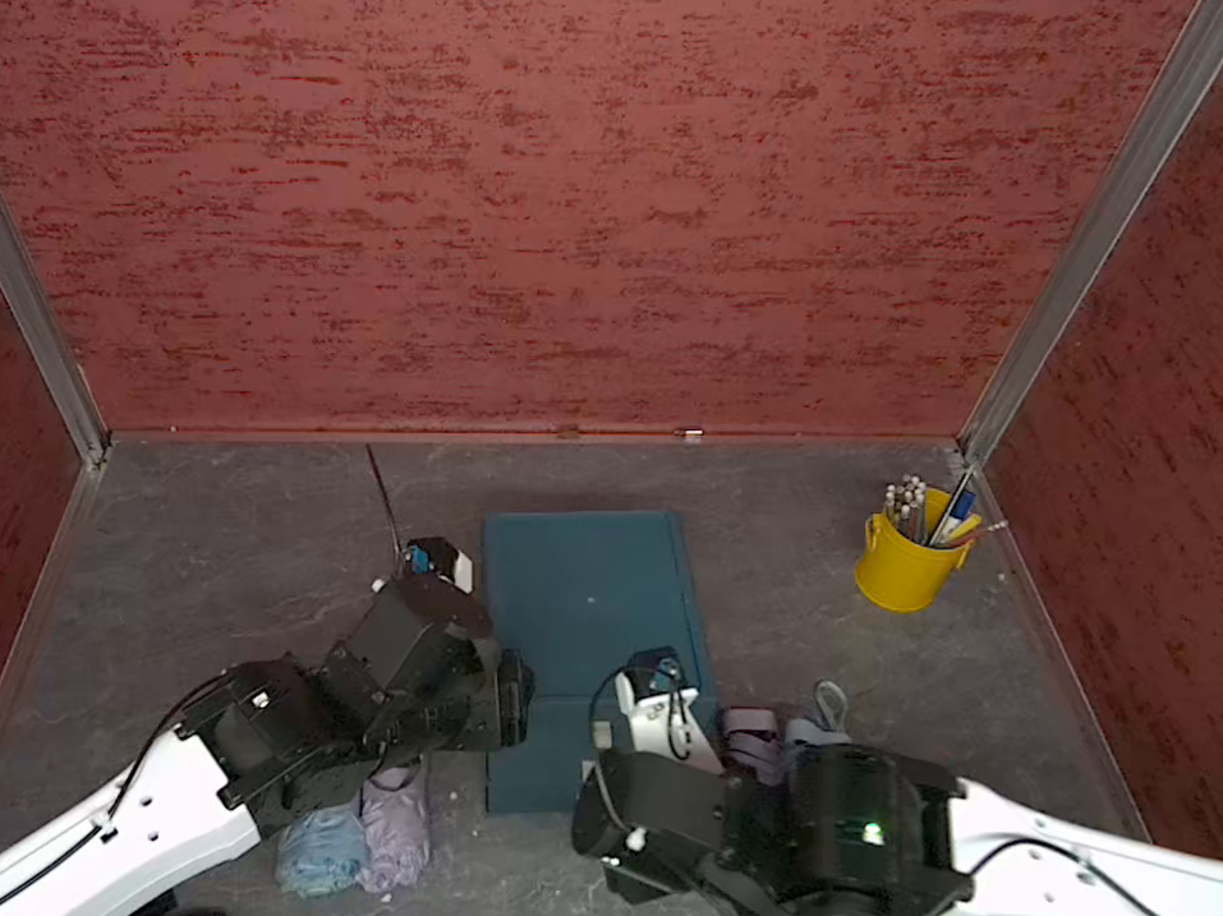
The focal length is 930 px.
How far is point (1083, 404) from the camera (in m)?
1.069
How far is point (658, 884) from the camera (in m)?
0.469
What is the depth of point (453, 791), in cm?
92.6
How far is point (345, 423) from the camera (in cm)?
126.1
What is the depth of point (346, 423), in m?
1.261
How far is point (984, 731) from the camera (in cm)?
97.5
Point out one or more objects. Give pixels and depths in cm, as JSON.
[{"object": "pens in cup", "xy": [939, 518], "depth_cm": 102.8}, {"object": "yellow pen cup", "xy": [899, 574], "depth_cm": 103.2}]
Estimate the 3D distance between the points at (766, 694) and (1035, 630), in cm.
36.2
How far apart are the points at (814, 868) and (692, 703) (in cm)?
17.9
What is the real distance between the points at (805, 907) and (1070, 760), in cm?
71.1
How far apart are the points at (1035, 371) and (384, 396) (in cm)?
82.1
